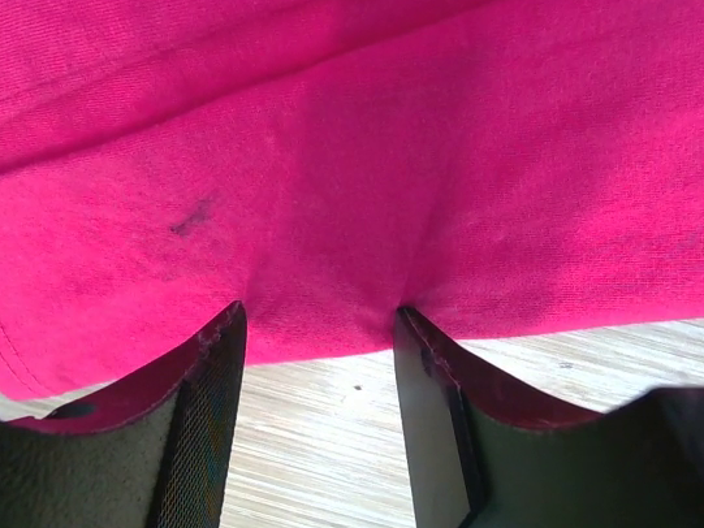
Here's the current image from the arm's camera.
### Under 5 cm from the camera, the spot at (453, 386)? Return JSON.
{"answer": false}

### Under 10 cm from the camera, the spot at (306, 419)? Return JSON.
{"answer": false}

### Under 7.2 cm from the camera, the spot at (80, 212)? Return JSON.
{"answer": false}

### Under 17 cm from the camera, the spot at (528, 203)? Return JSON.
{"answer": true}

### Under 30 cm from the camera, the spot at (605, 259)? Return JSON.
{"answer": true}

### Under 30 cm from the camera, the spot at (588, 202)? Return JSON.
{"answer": true}

